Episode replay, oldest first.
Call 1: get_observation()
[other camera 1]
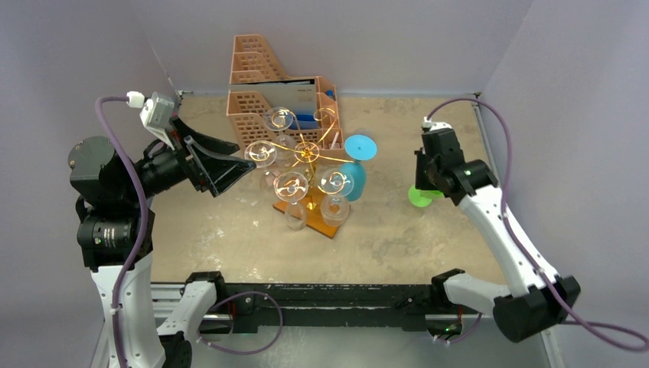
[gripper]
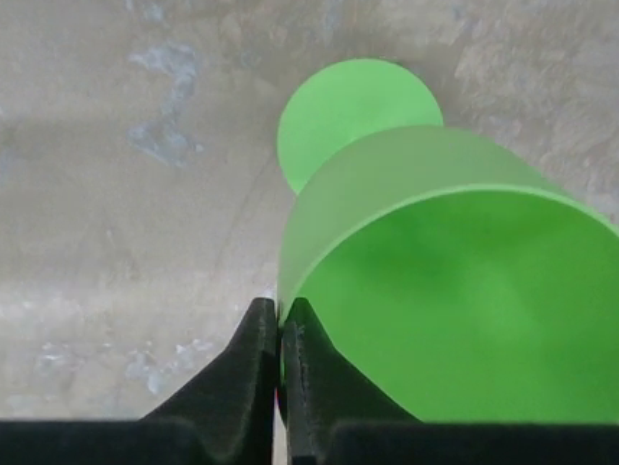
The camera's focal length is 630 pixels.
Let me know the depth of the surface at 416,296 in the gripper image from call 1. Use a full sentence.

Relative to the camera, the surface at 416,296 in the gripper image from call 1 sits at a depth of 0.184 metres.

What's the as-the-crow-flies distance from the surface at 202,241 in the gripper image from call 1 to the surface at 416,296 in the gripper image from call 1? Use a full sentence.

The distance from the surface at 202,241 in the gripper image from call 1 to the surface at 416,296 in the gripper image from call 1 is 0.167 metres.

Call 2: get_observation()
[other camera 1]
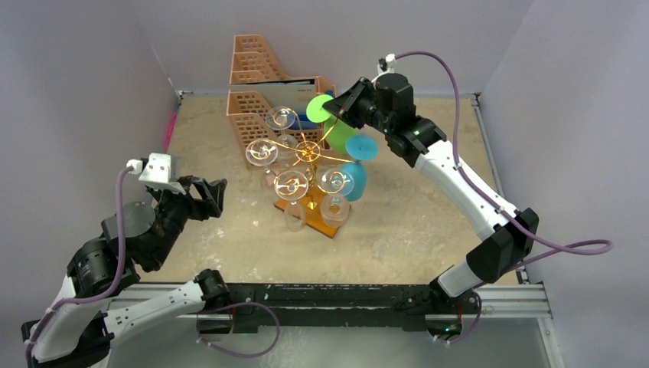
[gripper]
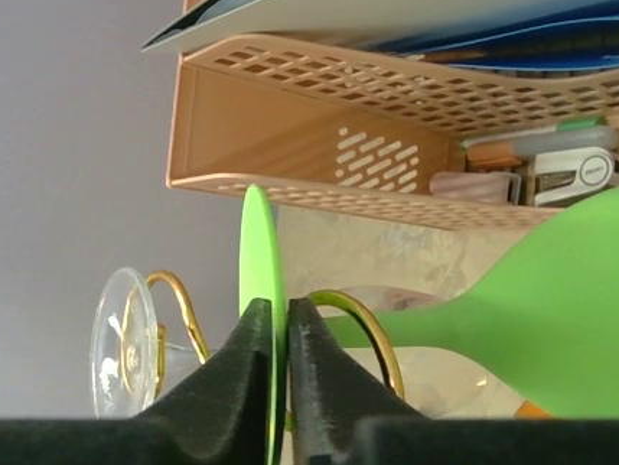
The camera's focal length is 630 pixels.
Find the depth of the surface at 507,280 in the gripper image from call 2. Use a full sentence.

Relative to the camera, the surface at 507,280 in the gripper image from call 2 sits at a depth of 0.164 metres.

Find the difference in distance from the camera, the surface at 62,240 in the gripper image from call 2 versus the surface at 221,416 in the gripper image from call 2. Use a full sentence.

The range offset of the surface at 62,240 in the gripper image from call 2 beyond the surface at 221,416 in the gripper image from call 2 is 0.598 metres.

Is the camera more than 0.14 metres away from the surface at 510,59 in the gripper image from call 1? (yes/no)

Yes.

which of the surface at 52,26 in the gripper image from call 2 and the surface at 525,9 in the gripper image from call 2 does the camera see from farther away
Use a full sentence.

Of the surface at 52,26 in the gripper image from call 2 and the surface at 525,9 in the gripper image from call 2, the one farther from the camera is the surface at 52,26 in the gripper image from call 2.

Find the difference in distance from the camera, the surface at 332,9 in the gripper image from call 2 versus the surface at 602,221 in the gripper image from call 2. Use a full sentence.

Along the depth axis, the surface at 332,9 in the gripper image from call 2 lies beyond the surface at 602,221 in the gripper image from call 2 by 0.134 metres.

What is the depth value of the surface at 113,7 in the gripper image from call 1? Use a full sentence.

The camera sees the surface at 113,7 in the gripper image from call 1 at a depth of 0.294 metres.

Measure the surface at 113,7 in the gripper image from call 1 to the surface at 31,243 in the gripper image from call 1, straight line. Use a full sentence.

From the surface at 113,7 in the gripper image from call 1 to the surface at 31,243 in the gripper image from call 1 it is 0.125 metres.

